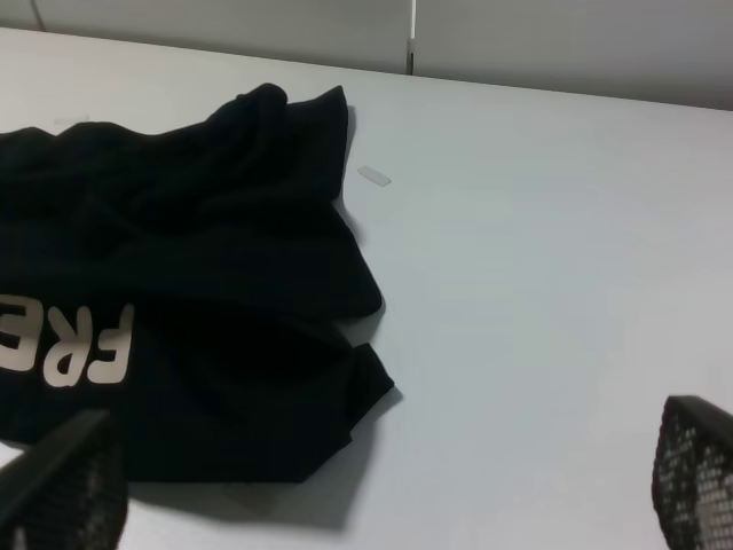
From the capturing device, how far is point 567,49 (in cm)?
66.1

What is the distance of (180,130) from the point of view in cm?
59.3

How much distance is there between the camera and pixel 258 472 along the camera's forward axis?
37.3 centimetres

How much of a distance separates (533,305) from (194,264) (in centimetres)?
24.0

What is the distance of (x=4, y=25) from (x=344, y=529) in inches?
26.78

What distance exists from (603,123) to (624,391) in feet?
0.975

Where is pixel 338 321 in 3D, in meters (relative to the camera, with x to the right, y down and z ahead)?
(-0.021, 0.032, 0.487)

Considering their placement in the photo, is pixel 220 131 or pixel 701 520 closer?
pixel 701 520

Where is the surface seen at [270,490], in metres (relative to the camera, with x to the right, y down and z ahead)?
(-0.057, 0.125, 0.407)

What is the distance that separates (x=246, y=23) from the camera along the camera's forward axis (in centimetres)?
70.6

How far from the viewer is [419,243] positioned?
21.42 inches

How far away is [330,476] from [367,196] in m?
0.251

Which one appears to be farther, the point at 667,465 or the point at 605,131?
the point at 605,131

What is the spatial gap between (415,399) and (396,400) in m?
0.012

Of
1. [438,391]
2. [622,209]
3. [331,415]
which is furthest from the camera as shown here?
[622,209]

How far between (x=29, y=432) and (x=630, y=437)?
1.196 ft

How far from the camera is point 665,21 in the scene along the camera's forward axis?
62.6cm

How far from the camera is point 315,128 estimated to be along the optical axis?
2.043ft

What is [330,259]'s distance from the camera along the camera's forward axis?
0.510m

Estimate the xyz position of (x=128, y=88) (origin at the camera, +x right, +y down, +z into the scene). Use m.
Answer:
(-0.233, -0.182, 0.684)

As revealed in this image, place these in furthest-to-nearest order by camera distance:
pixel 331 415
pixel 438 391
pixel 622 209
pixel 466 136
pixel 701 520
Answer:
1. pixel 466 136
2. pixel 622 209
3. pixel 438 391
4. pixel 331 415
5. pixel 701 520

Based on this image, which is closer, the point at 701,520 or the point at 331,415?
the point at 701,520

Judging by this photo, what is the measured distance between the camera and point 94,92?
67.9 cm
